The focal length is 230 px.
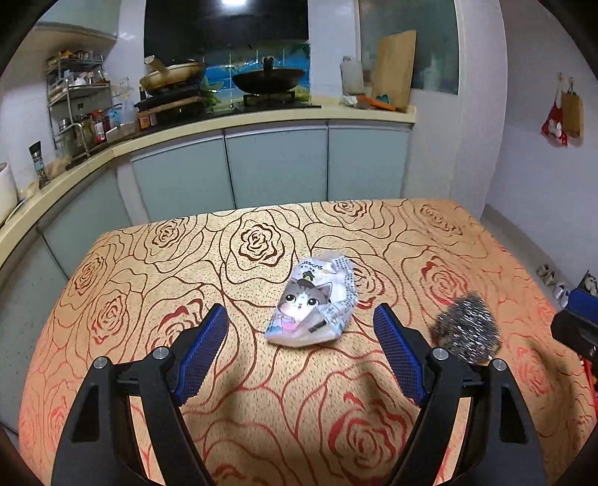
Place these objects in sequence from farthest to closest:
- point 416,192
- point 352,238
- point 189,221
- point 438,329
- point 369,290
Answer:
point 416,192 → point 189,221 → point 352,238 → point 369,290 → point 438,329

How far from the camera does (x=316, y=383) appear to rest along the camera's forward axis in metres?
0.140

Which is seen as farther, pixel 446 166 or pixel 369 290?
pixel 446 166

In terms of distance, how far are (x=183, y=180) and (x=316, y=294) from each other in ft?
2.487

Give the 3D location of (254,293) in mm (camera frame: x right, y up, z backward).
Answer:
(-41, -41, -207)

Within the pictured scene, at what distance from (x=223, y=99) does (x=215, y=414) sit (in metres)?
1.345

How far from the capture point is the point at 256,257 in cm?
24.6

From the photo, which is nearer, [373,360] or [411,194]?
[373,360]

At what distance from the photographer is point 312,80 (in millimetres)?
1063

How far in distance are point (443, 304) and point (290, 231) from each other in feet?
0.632

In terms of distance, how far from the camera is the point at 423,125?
729mm

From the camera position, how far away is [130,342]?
0.514ft

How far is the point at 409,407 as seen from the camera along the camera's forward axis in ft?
0.384

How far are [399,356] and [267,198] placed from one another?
2.716 feet

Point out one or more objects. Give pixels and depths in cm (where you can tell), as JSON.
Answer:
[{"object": "jar-filled wire rack", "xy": [80, 108]}, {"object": "tablecloth", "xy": [261, 393], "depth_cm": 13.4}, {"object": "tan pan", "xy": [172, 75], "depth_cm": 60.9}, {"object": "wooden cutting board", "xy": [396, 69], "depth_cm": 70.0}, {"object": "black wok", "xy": [267, 79], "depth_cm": 71.0}, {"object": "cat-print wrapper", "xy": [312, 301]}]

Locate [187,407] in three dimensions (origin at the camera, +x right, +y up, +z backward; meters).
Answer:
(-0.079, -0.112, -0.120)

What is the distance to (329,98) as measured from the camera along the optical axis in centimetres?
114.7

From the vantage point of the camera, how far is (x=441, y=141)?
666mm
